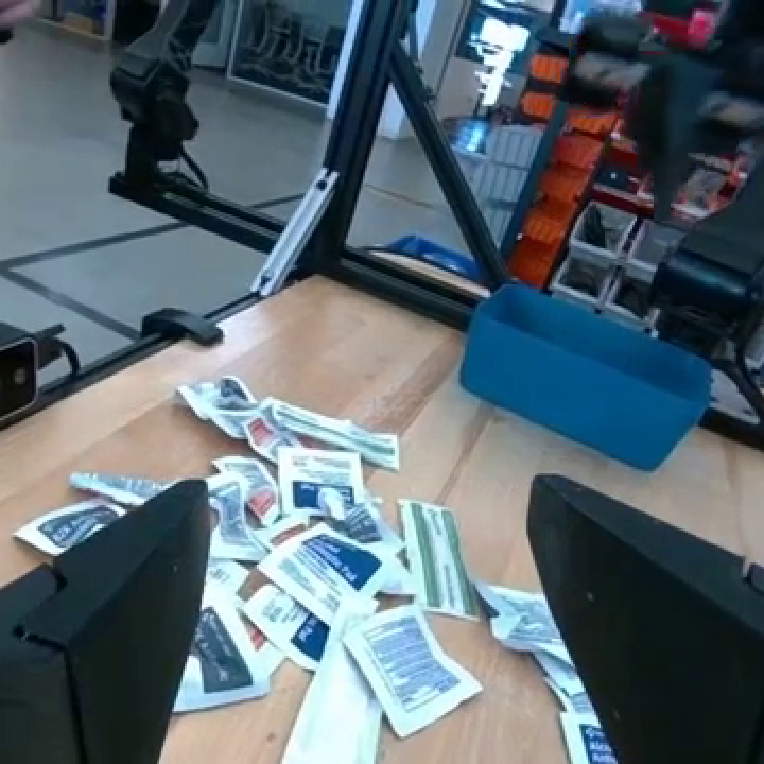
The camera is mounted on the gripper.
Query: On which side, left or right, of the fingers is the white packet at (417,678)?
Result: With the gripper as reference, the white packet at (417,678) sits to the right.
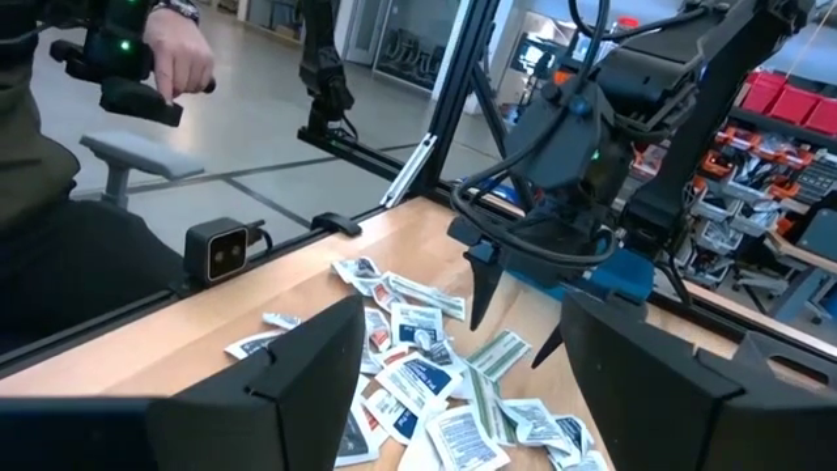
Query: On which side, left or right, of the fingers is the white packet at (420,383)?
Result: With the gripper as reference, the white packet at (420,383) sits to the left.
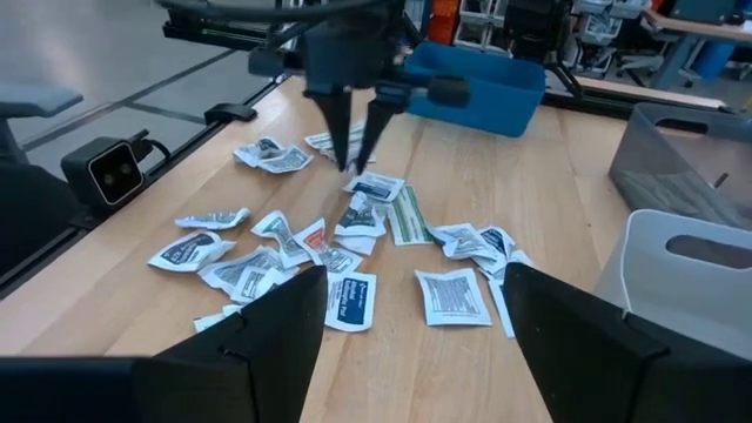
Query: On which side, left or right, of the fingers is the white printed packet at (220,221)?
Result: With the gripper as reference, the white printed packet at (220,221) sits to the left.
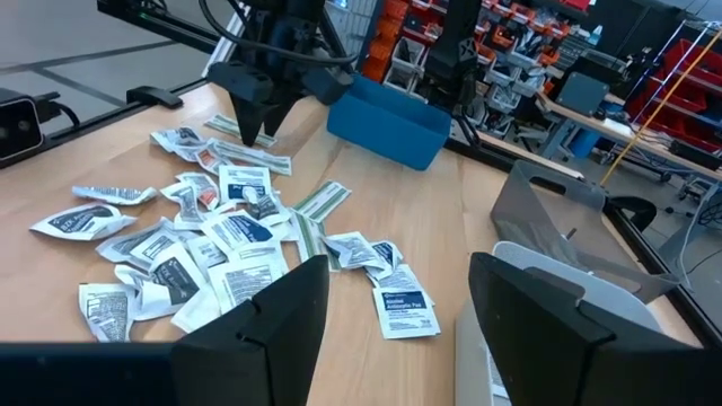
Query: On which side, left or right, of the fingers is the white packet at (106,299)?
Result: With the gripper as reference, the white packet at (106,299) sits to the left.
